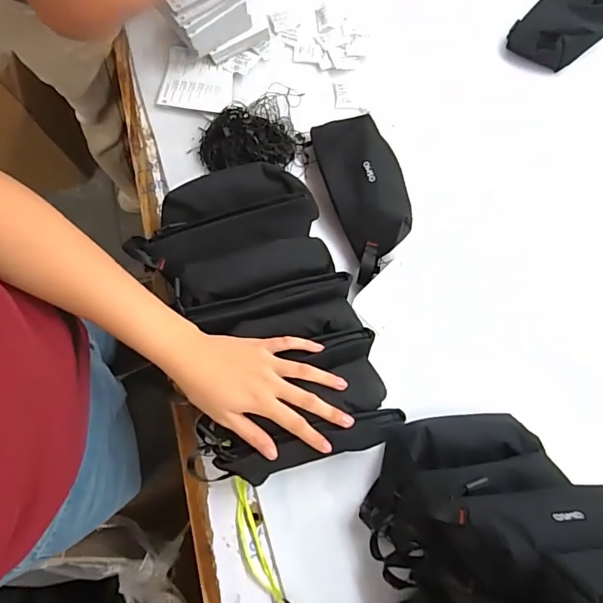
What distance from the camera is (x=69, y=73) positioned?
69.6cm

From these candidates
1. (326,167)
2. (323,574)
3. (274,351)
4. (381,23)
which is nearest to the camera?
(274,351)

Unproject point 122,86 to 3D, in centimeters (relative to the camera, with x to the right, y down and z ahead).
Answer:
(-25.4, -30.5, 61.8)

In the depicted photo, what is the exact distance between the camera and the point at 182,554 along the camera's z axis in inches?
27.44

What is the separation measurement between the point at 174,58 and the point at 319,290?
0.406 meters

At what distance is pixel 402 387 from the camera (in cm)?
57.3

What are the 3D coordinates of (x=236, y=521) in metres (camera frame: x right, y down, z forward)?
(-0.073, 0.242, 0.519)

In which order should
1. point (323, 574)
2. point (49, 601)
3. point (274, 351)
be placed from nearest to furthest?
point (274, 351), point (323, 574), point (49, 601)

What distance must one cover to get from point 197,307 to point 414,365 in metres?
0.284

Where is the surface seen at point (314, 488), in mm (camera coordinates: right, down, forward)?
(13, 209, 530)

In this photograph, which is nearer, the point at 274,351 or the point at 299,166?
the point at 274,351

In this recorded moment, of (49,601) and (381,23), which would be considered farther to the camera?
(49,601)

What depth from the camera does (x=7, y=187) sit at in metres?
0.321

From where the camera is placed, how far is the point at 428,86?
2.073 ft

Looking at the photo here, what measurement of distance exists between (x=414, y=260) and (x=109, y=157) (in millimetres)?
749

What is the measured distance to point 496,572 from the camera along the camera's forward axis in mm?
400

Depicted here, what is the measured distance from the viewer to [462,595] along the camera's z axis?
1.368 feet

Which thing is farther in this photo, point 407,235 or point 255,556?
point 407,235

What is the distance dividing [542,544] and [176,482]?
95.6 centimetres

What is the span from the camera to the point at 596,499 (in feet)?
1.493

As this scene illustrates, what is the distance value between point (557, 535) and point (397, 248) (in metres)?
0.328

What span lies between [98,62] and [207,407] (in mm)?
567

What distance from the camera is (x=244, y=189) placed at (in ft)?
1.759
